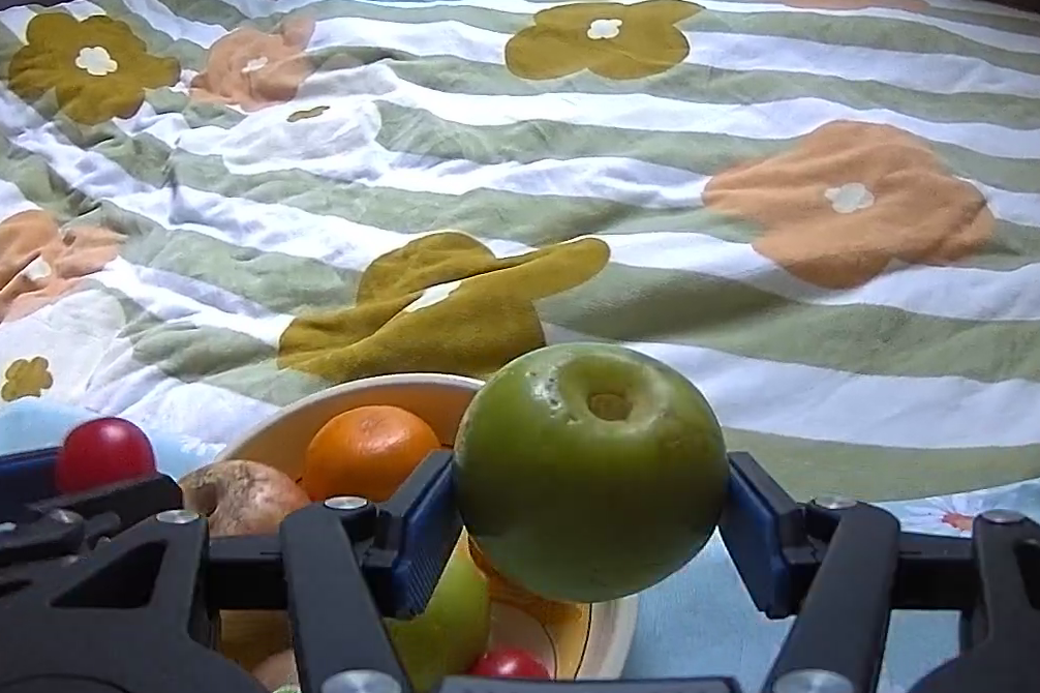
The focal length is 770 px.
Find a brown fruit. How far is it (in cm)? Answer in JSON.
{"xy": [249, 492], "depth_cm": 25.6}
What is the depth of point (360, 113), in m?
0.979
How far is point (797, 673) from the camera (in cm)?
6.1
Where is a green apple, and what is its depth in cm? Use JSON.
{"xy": [590, 472], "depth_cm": 11.7}
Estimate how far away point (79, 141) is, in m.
0.998
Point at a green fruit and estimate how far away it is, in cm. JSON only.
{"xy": [451, 616], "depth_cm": 23.3}
